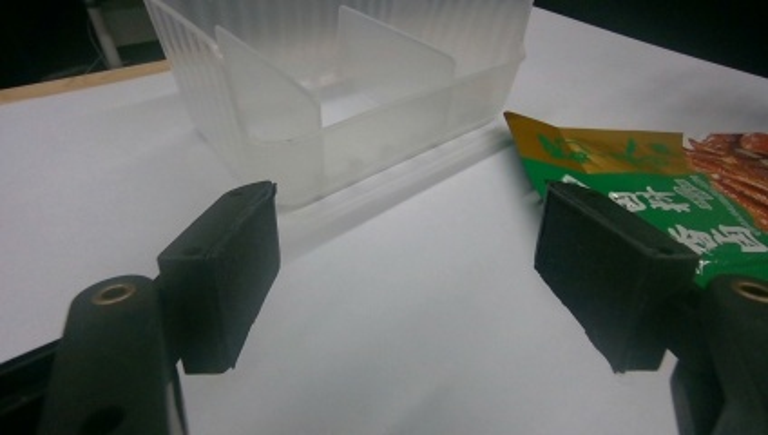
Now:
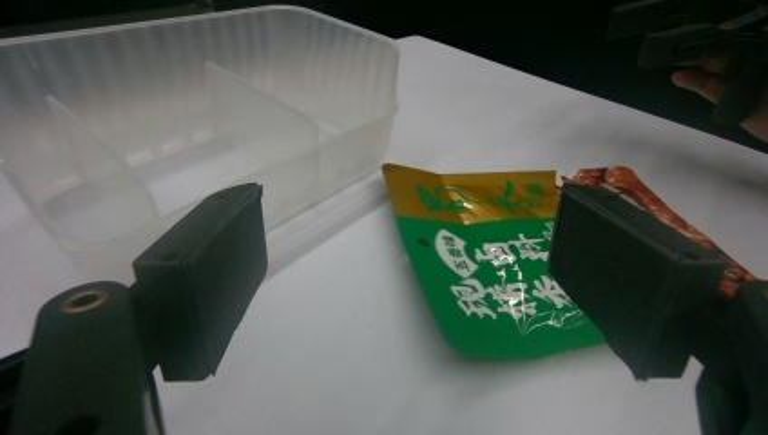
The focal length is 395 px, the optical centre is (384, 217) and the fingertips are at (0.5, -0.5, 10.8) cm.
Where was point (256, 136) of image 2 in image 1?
[382, 78]
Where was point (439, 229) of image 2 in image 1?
[563, 174]
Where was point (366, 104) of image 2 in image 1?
[489, 52]
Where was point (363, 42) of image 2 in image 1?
out of view
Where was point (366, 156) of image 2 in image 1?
[489, 103]
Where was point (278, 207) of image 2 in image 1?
[406, 140]
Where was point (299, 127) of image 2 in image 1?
[435, 63]
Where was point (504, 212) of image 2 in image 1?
[629, 166]
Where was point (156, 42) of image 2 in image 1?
out of view
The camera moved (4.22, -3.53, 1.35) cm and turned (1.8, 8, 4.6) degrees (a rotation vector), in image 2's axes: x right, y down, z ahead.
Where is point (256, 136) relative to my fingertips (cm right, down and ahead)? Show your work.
In image 1: (382, 78)
Lens distortion: small
Corrected for the turn = (382, 78) rotated by (-1.8, -8, -4.6) degrees = (316, 93)
Disparity in x = 316 − 256 = 60 px
Pixels from centre = 316 − 384 = -68 px
Depth = (focal length × move right − pixels from centre × move ahead) ÷ disparity = (395 × 4.22 − (-68) × 1.35) ÷ 60 = (1666.9 − (-91.8)) ÷ 60 = 1758.7 ÷ 60 = 29.3 cm
Right of the camera = (x − centre x) × depth ÷ focal length = (256 − 384) × 29.3 ÷ 395 = -9.5 cm
Down from the camera = (y − centre y) × depth ÷ focal length = (136 − 217) × 29.3 ÷ 395 = -6.0 cm
Offset = (right, down, depth) − fingertips = (-9.5, -6.0, 29.3) − (0.5, -0.5, 10.8) = (-10.0, -5.5, 18.5) cm
Would closing now pinch that exact spot? no
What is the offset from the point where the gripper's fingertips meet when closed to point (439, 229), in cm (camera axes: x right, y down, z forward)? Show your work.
In image 1: (563, 174)
Lens distortion: small
Corrected for the turn = (563, 174) rotated by (-1.8, -8, -4.6) degrees = (496, 177)
Disparity in x = 496 − 439 = 57 px
Pixels from centre = 496 − 384 = 112 px
Depth = (focal length × move right − pixels from centre × move ahead) ÷ disparity = (395 × 4.22 − 112 × 1.35) ÷ 57 = (1666.9 − 151.2) ÷ 57 = 1515.7 ÷ 57 = 26.6 cm
Right of the camera = (x − centre x) × depth ÷ focal length = (439 − 384) × 26.6 ÷ 395 = 3.7 cm
Down from the camera = (y − centre y) × depth ÷ focal length = (229 − 217) × 26.6 ÷ 395 = 0.8 cm
Offset = (right, down, depth) − fingertips = (3.7, 0.8, 26.6) − (0.5, -0.5, 10.8) = (3.2, 1.3, 15.8) cm
Would closing now pinch that exact spot? no
